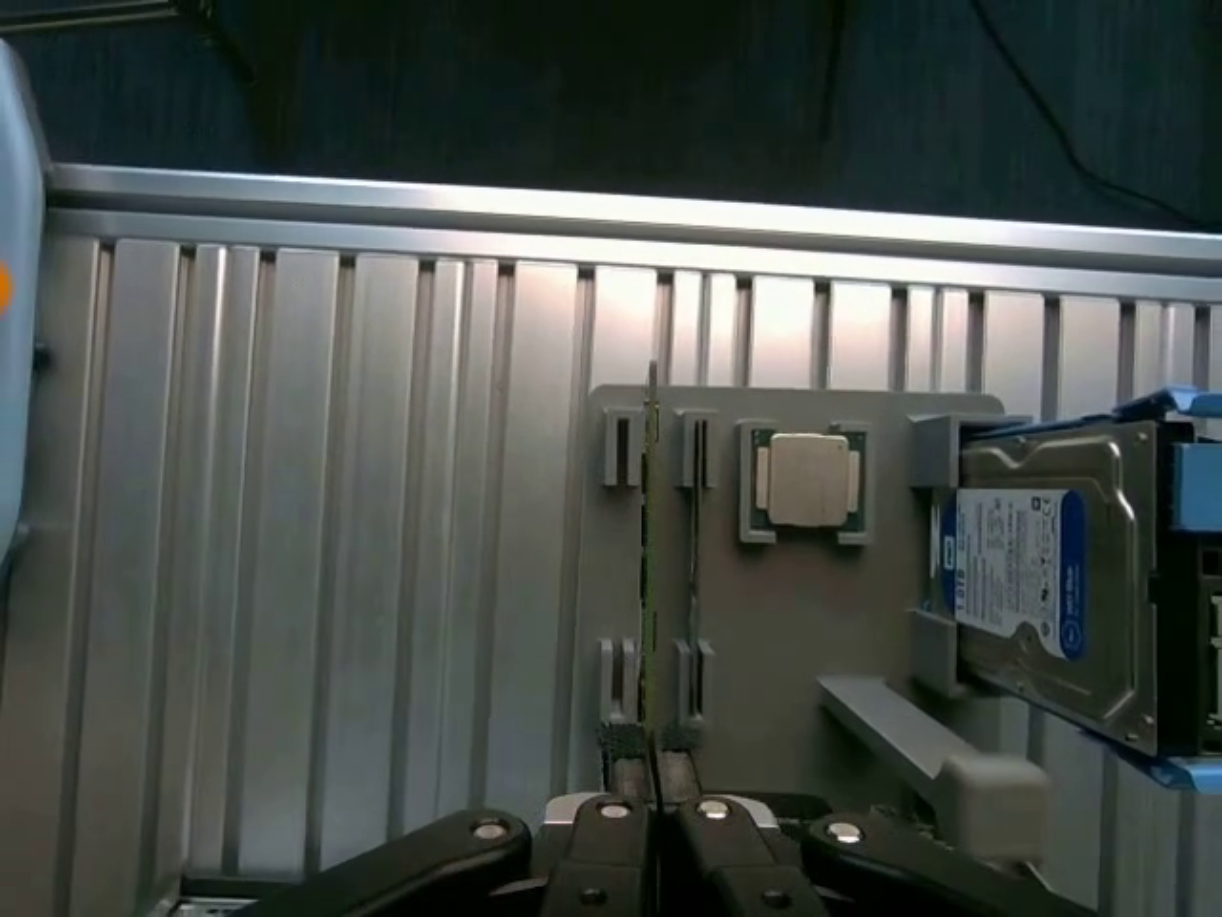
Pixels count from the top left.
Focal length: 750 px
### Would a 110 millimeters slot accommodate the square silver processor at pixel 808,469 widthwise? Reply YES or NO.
YES

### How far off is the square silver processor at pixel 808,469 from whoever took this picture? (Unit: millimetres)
355

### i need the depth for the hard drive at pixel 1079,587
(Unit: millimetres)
254

